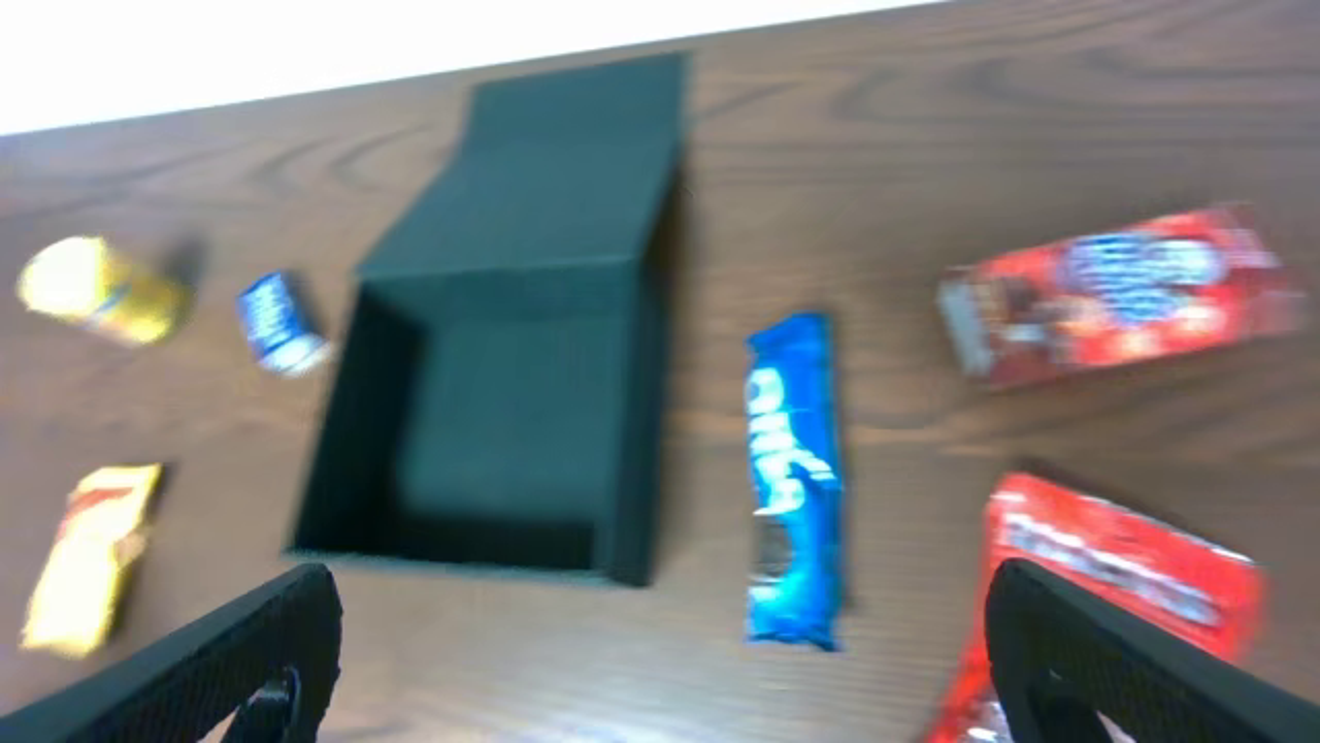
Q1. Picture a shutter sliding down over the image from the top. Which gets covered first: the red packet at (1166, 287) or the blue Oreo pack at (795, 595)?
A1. The red packet

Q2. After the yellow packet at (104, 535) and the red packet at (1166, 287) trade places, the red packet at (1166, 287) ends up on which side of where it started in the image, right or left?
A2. Left

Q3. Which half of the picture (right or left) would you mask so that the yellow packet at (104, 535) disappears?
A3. Left

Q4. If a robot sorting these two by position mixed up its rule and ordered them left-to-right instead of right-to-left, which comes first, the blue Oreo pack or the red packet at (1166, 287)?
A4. The blue Oreo pack

